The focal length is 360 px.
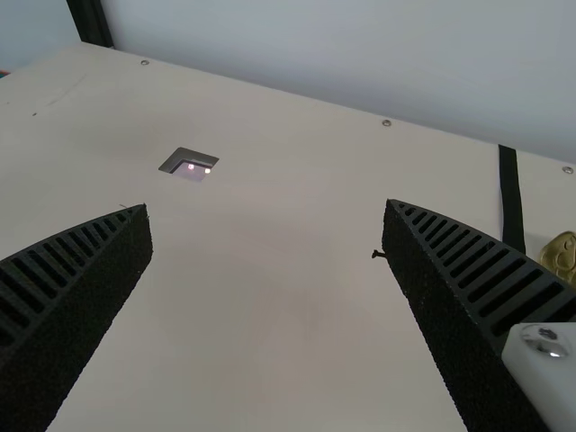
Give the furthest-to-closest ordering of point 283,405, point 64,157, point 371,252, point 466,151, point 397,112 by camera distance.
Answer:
point 397,112, point 466,151, point 64,157, point 371,252, point 283,405

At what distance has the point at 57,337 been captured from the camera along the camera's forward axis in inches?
2.95

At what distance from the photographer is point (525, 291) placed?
0.244ft

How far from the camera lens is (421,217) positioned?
10.8 cm

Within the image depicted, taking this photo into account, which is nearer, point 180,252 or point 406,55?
point 180,252

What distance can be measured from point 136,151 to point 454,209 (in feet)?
1.375

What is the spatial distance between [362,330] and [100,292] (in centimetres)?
27.6

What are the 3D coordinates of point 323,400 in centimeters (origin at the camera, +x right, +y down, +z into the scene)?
(2.8, 15.0, 28.6)

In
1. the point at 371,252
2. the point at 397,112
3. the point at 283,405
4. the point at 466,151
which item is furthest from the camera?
the point at 397,112

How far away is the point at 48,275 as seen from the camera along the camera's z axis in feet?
0.266

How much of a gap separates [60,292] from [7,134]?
0.541 m

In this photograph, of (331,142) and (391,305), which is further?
(331,142)

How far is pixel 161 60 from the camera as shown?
27.01 inches

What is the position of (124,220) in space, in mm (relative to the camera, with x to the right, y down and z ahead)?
(-51, 1, 110)

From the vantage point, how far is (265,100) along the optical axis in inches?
22.62

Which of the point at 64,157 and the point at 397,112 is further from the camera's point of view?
the point at 397,112

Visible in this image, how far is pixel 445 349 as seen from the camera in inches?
3.29

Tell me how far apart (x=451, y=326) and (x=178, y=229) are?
351mm

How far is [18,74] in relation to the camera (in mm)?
586

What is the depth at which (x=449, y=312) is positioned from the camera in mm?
81

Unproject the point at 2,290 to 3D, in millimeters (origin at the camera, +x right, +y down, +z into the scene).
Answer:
(-61, 16, 75)

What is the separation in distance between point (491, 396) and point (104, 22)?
0.824 metres

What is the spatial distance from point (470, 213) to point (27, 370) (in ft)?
1.497
